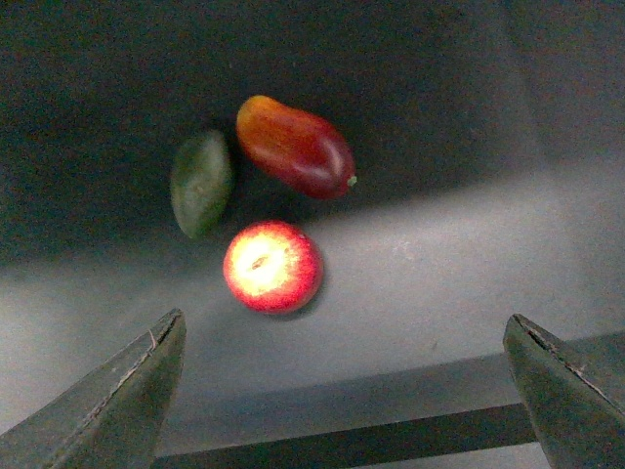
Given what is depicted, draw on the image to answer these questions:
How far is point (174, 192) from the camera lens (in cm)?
33.6

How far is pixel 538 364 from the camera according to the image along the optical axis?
0.09 meters

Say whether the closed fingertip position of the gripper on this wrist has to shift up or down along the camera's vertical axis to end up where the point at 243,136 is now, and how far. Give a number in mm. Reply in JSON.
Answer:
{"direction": "up", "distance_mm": 112}

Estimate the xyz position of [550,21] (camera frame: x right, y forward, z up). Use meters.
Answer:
(0.210, 0.340, 0.193)

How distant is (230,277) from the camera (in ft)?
0.99

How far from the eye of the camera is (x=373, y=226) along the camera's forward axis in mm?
348

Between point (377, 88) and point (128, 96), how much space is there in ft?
0.83

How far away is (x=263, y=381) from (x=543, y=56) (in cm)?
38.1

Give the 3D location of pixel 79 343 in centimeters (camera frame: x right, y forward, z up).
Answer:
(-23.1, 38.3, -10.3)

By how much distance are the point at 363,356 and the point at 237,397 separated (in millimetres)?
122

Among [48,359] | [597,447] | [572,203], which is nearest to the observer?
[597,447]

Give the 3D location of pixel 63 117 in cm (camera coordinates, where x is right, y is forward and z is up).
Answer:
(-26.4, 40.8, 12.9)

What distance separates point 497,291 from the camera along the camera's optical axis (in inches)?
12.81

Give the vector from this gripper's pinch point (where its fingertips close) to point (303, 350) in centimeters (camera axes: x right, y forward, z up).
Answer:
(-1.6, 24.9, -7.7)

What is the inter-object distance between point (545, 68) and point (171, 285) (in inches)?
15.42

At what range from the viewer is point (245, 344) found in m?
0.36

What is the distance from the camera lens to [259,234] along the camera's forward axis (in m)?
0.30

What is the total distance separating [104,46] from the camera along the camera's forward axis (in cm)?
41.1

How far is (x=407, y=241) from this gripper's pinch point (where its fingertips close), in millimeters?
254

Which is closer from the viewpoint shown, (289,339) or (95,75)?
(289,339)

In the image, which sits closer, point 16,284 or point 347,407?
point 347,407

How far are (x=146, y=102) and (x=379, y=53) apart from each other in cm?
23.5

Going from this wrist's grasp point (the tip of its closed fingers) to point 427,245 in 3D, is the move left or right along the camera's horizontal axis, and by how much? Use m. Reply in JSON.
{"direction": "right", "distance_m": 0.092}

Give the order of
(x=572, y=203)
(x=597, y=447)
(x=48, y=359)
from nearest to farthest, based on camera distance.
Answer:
1. (x=597, y=447)
2. (x=572, y=203)
3. (x=48, y=359)

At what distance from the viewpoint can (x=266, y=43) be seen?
379 mm

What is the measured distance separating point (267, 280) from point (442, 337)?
15.9 centimetres

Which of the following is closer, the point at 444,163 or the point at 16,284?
the point at 444,163
